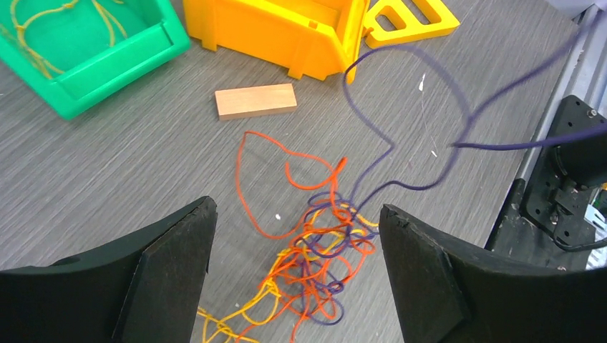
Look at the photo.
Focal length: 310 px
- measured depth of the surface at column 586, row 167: 13 inches
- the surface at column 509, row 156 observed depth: 14 inches
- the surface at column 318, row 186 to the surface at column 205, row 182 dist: 4 inches
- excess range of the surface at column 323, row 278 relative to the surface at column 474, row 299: 8 inches
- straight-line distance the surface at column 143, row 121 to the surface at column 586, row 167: 18 inches
